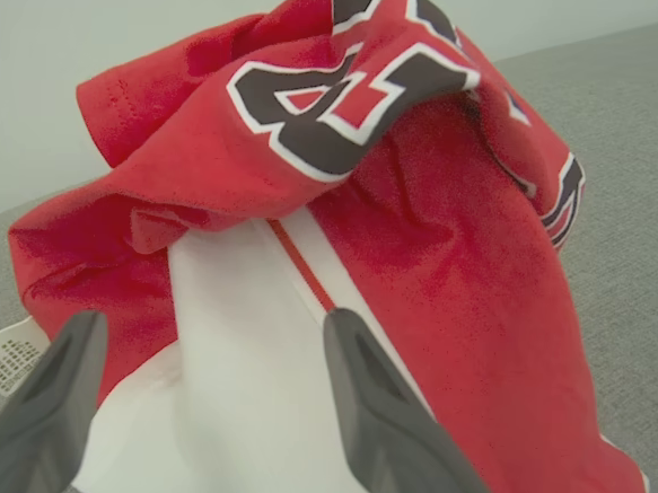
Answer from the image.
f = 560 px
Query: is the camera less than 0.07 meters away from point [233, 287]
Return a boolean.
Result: False
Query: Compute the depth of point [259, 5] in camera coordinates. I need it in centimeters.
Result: 48.7
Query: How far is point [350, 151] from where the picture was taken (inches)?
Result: 4.4
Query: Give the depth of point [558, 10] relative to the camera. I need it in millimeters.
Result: 643
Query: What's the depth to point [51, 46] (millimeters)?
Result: 421
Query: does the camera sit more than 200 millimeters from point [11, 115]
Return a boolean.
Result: True
